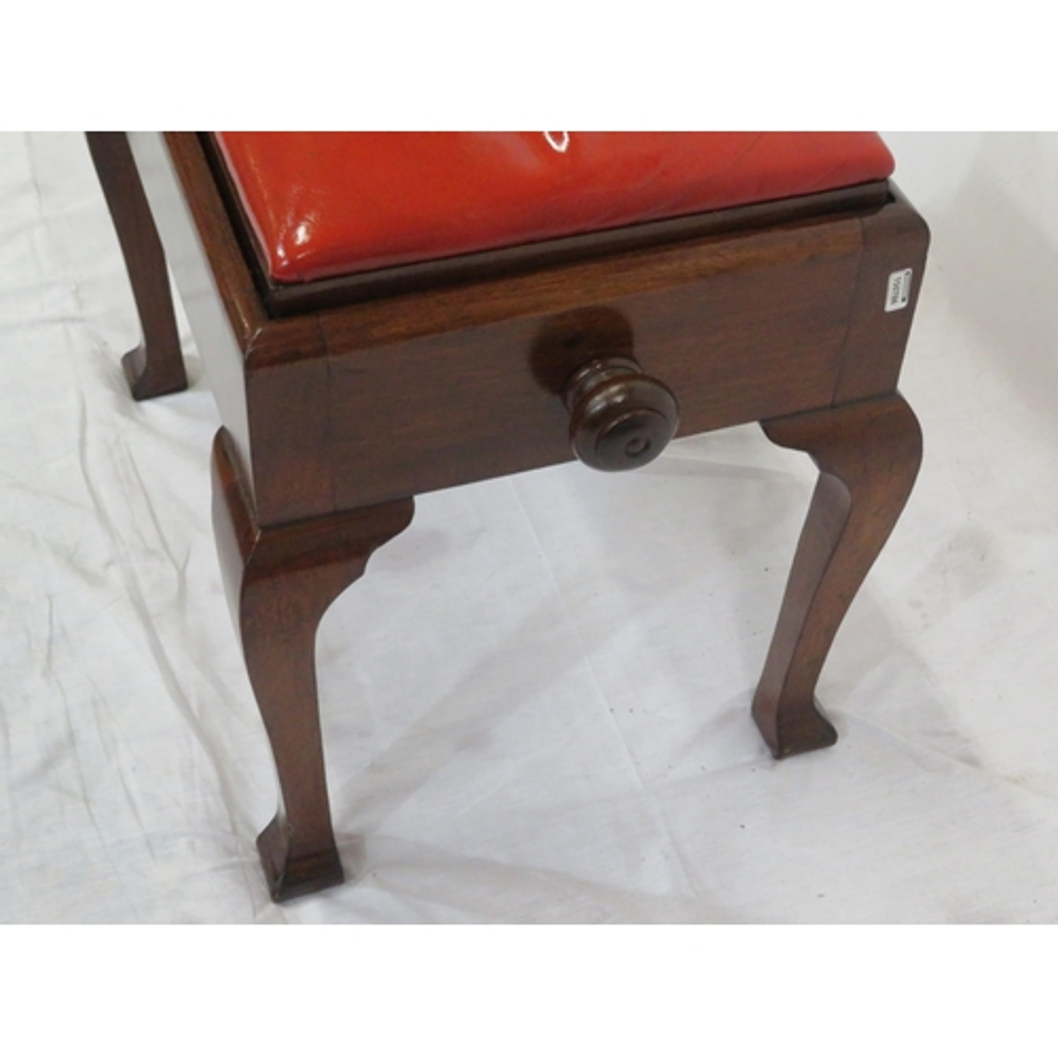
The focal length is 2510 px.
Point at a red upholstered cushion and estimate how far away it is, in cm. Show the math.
Location: (511, 185)
Opposite edges: (244, 204), (891, 159)
Span in pixels = √((891 - 244)² + (204 - 159)²) = 649 px
True span ≈ 33.0 cm
Depth = focal length · true span / span in pixels = 2510 · 33.0 / 649 = 127.6 cm
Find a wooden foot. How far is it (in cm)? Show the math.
Location: (286, 650)
Opposite edges: (223, 430), (299, 896)
Span in pixels = √((299 - 223)² + (896 - 430)²) = 472 px
True span ≈ 25.7 cm
Depth = focal length · true span / span in pixels = 2510 · 25.7 / 472 = 136.7 cm
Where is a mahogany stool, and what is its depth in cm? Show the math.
Location: (515, 356)
Opposite edges: (134, 388), (908, 324)
Span in pixels = √((908 - 134)² + (388 - 324)²) = 777 px
True span ≈ 40.6 cm
Depth = focal length · true span / span in pixels = 2510 · 40.6 / 777 = 131.2 cm
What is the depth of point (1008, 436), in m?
1.89
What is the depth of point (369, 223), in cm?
125.2
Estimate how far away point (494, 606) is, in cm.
175.6
